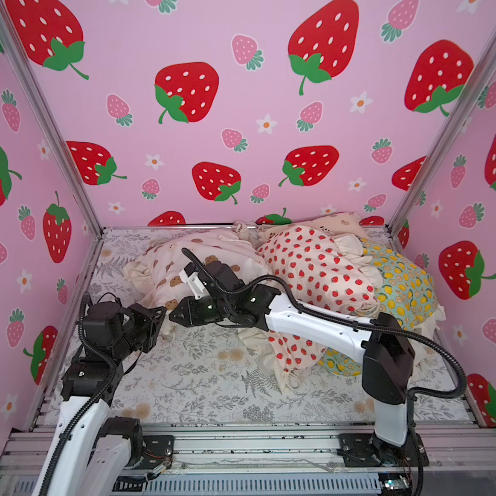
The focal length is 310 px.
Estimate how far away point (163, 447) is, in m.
0.758
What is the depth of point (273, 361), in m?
0.848
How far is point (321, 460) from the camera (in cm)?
74.6
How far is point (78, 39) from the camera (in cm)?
77.9
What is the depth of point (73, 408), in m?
0.486
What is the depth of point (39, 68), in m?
0.822
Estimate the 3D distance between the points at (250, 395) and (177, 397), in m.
0.198
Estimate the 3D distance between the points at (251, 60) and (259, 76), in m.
0.045
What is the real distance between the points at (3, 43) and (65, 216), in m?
0.483
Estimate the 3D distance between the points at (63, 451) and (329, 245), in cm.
73.8
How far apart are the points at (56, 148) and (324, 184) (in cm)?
90.1
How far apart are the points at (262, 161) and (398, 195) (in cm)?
53.2
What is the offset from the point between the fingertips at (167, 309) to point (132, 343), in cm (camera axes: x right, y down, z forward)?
-4.2, 4.7, -13.4
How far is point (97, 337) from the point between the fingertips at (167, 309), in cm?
22.8
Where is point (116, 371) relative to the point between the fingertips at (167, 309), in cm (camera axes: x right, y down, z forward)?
-4.6, 7.5, -21.5
